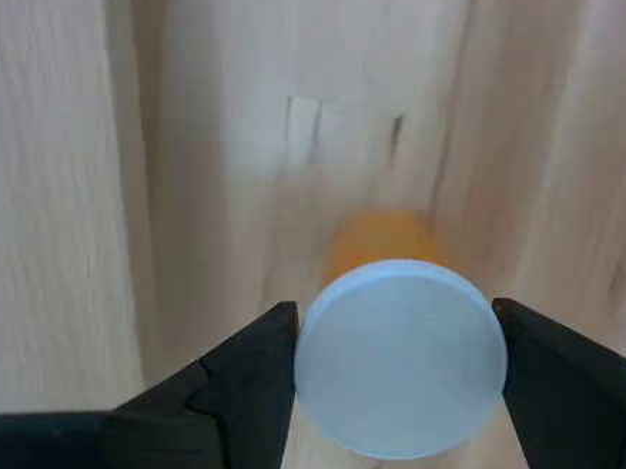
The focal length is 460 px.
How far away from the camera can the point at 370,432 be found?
9.4 cm

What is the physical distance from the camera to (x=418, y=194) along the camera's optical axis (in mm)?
156

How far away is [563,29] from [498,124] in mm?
34

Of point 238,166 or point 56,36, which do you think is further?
point 238,166

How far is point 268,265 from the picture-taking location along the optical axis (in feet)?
0.560

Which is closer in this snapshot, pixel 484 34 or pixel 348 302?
pixel 348 302

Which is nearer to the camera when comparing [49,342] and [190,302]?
[49,342]

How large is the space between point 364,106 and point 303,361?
0.093 metres

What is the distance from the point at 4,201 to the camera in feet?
0.435

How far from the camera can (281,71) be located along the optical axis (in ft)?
0.509

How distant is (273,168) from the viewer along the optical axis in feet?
0.533

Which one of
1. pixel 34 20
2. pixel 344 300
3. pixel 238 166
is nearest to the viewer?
pixel 344 300

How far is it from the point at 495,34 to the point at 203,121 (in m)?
0.100

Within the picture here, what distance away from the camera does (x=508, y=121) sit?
0.146 meters

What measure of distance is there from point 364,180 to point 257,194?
38mm

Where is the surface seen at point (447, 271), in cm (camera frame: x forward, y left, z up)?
(8.9, -2.6, -0.7)

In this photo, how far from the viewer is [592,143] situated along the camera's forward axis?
0.142m

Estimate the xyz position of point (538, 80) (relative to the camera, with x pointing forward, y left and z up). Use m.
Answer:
(0.141, -0.072, 0.049)

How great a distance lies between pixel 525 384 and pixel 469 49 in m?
0.106

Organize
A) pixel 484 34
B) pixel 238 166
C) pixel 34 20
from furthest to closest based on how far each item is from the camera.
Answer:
pixel 238 166, pixel 484 34, pixel 34 20

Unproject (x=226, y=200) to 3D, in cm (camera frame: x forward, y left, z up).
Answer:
(16.8, 3.1, 1.2)

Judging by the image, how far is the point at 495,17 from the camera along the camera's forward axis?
0.140 meters
